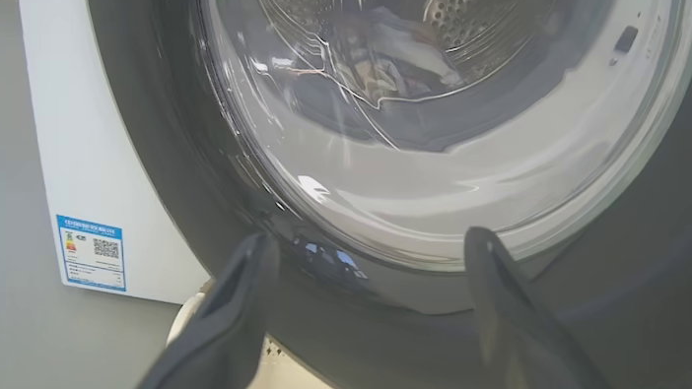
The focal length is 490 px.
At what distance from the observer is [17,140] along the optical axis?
2.519ft

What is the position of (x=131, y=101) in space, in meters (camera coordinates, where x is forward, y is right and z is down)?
(0.370, -0.159, -0.069)

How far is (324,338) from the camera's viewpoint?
0.317 meters

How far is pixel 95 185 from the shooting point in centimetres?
48.3

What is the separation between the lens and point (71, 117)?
435mm

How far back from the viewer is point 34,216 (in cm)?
66.8

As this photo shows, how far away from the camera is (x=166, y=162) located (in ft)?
1.213

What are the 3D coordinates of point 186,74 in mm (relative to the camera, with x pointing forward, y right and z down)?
(360, -116, -88)

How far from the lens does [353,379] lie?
308mm

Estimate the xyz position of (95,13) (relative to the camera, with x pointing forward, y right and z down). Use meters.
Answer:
(0.341, -0.175, -0.127)

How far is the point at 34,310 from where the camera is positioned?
57.7cm

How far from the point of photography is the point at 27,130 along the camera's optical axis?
78.1 centimetres

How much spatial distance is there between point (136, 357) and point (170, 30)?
0.377 meters
